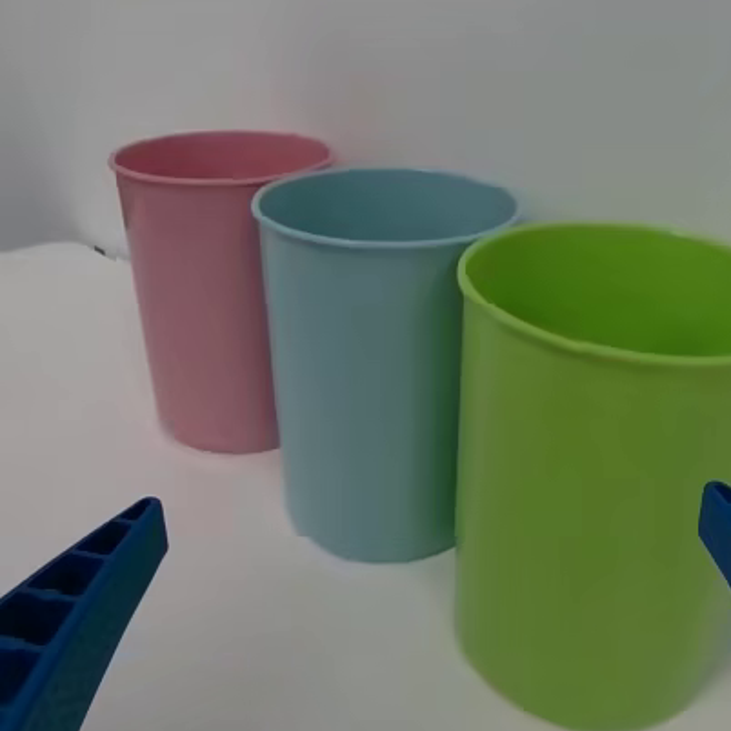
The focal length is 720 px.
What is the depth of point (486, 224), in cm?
47.2
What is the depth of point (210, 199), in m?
0.473
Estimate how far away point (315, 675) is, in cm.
39.3
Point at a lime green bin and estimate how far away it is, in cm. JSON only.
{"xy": [595, 402], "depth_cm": 28.3}
